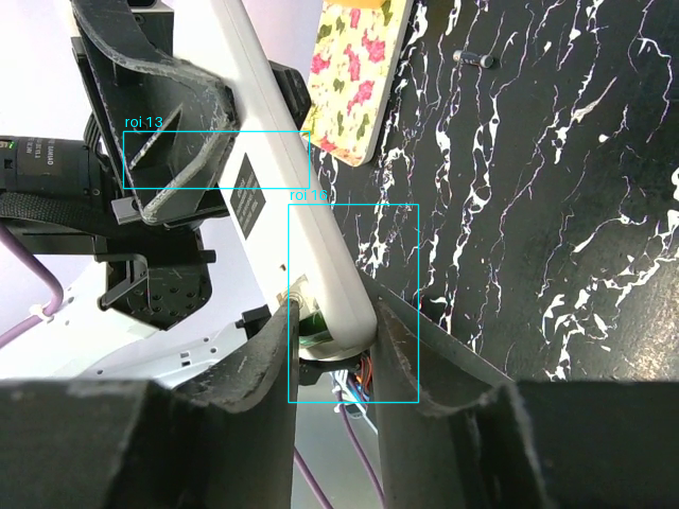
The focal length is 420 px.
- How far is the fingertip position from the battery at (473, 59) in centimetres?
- 31.9 centimetres from the fingertips.
